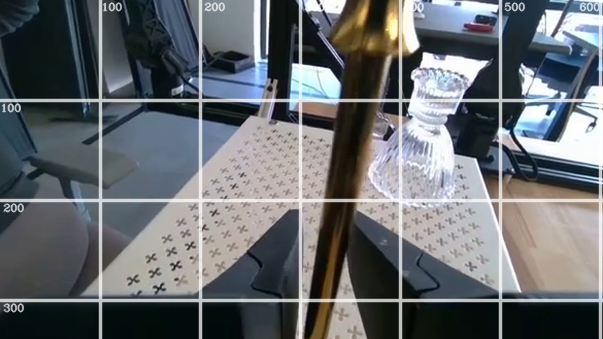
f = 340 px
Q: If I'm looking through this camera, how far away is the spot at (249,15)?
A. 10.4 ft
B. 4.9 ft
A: A
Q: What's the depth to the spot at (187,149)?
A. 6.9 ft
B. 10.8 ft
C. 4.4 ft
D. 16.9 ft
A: A
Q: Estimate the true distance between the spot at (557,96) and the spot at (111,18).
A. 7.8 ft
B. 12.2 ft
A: B
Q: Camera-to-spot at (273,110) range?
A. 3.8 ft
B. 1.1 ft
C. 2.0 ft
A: C
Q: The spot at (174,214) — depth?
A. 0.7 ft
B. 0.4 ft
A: A
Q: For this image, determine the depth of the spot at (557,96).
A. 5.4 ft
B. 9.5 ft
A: B
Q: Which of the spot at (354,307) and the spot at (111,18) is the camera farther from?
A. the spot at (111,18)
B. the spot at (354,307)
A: A
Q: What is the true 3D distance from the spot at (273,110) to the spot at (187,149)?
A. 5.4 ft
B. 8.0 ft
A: A
